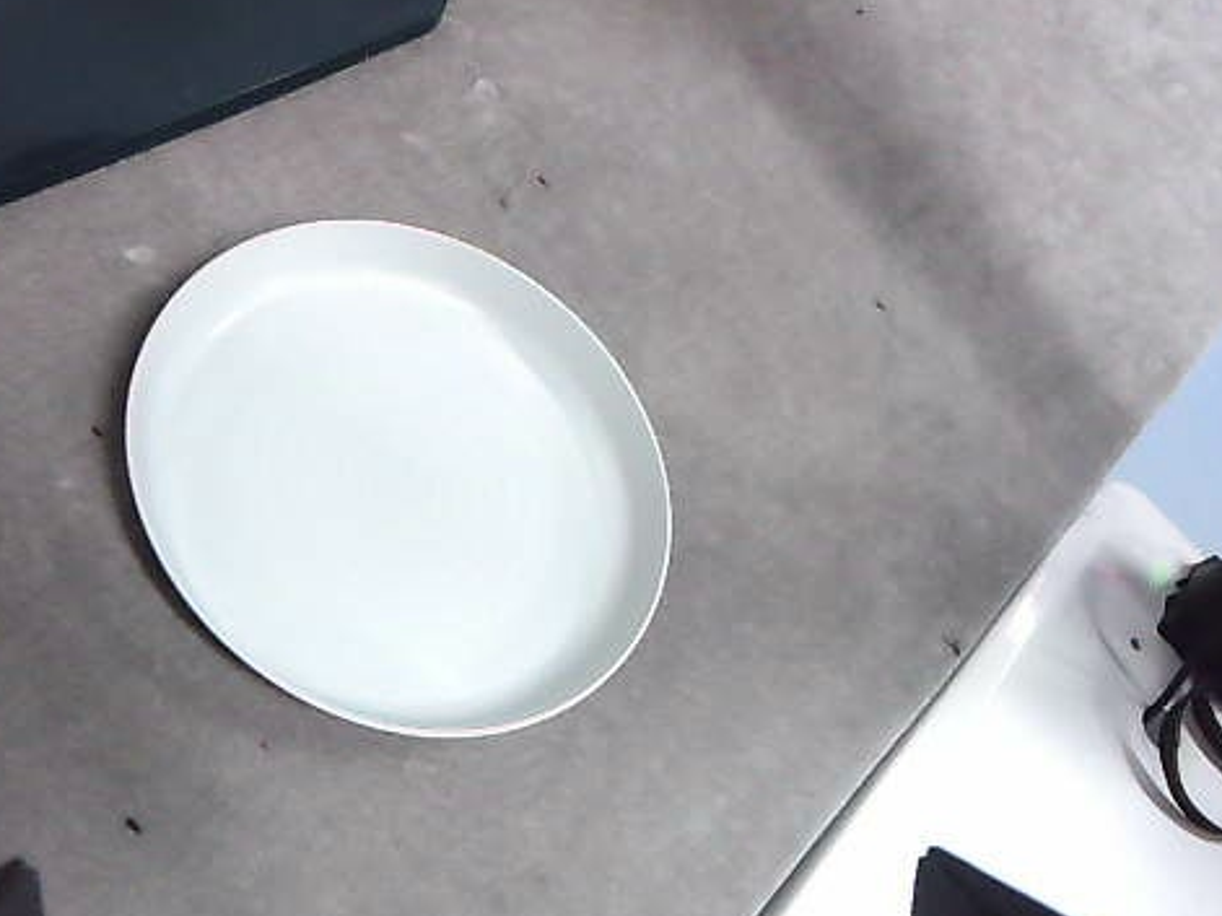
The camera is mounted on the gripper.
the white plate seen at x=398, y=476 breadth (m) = 0.188
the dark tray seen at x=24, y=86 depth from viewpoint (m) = 0.396
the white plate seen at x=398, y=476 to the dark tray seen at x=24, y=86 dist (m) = 0.179
